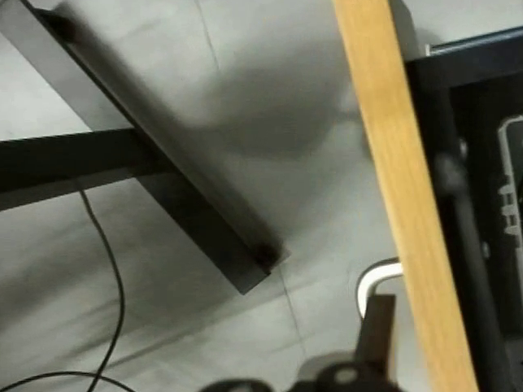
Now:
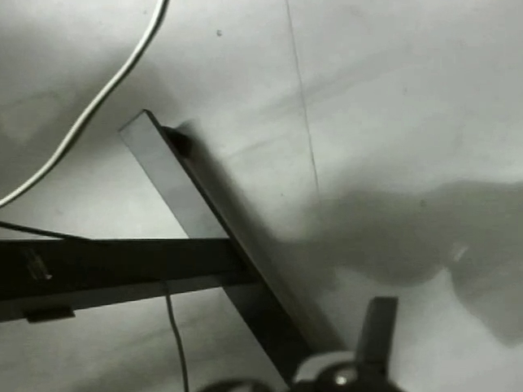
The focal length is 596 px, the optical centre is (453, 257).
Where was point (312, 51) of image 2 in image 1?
out of view
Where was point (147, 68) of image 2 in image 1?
out of view
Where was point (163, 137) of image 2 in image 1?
[41, 22]
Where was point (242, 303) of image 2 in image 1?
[158, 192]
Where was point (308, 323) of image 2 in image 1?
[228, 207]
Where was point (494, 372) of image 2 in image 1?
hidden
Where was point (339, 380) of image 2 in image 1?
on the gripper
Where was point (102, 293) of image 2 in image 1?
[15, 195]
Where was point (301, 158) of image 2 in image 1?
[196, 38]
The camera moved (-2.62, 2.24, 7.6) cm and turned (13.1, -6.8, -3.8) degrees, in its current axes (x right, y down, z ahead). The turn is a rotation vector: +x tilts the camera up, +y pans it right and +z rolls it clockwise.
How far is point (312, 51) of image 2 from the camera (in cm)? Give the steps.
Same point in image 1: out of view, so can't triangulate
Estimated depth ≈ 105.5 cm
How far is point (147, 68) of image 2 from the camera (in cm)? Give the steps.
Same point in image 1: out of view, so can't triangulate
Estimated depth ≈ 111.3 cm
